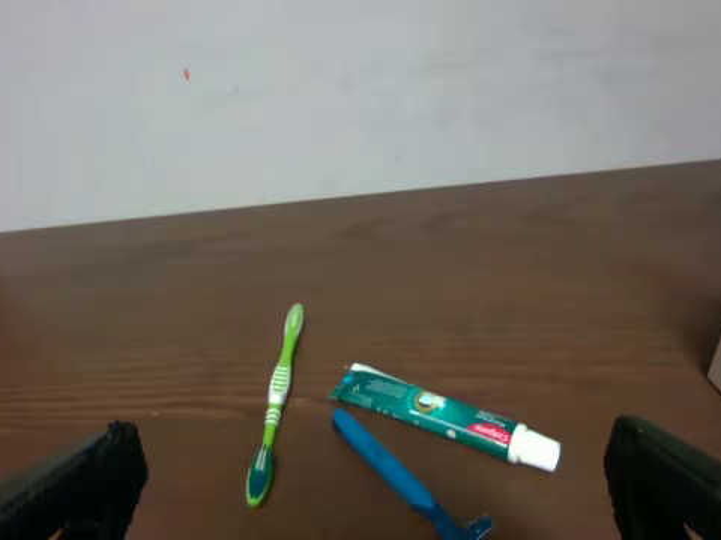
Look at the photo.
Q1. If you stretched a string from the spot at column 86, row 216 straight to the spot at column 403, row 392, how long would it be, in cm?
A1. Around 52.0 cm.

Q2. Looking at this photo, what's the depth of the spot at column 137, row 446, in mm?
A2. About 95 mm.

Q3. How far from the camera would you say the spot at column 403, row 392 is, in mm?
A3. About 305 mm.

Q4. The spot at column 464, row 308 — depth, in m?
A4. Roughly 0.396 m from the viewpoint.

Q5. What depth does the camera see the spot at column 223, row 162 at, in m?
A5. 0.588 m or so.

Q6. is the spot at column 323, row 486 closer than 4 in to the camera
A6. nope

